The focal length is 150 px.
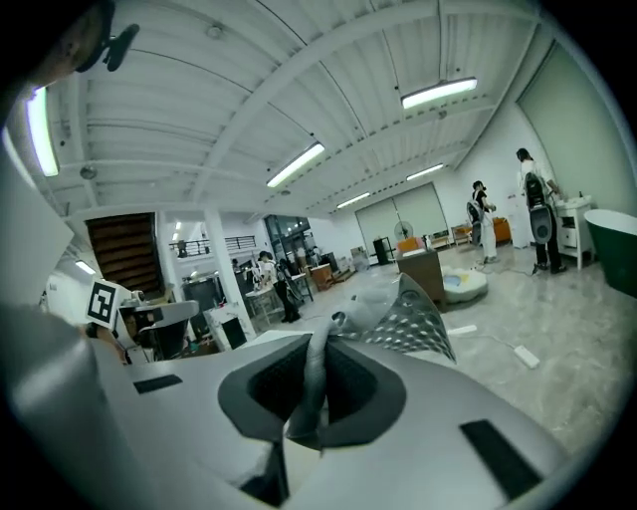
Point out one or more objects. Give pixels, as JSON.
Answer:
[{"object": "mat", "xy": [413, 318]}]

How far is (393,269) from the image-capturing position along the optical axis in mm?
4398

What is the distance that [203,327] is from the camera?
2.001m

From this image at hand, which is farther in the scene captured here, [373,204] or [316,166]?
[373,204]

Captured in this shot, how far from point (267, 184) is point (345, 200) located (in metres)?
2.882

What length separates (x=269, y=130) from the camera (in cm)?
162.3

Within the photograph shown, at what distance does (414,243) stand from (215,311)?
4.039m

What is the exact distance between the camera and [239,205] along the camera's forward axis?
2963 mm

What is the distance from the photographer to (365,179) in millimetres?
4122

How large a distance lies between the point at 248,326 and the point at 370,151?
4166 millimetres

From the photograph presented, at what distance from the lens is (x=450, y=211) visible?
395.3 centimetres

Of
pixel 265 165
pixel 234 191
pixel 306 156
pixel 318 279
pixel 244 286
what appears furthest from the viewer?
pixel 318 279

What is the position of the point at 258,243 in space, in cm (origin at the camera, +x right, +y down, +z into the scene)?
(-219.7, -51.6, 519.7)

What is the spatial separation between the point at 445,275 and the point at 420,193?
3789mm

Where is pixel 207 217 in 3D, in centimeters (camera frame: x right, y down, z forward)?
(-208.6, -75.2, 238.2)

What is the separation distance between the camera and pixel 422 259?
1483 millimetres

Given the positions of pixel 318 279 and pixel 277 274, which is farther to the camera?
pixel 318 279

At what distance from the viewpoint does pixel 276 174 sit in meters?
2.235
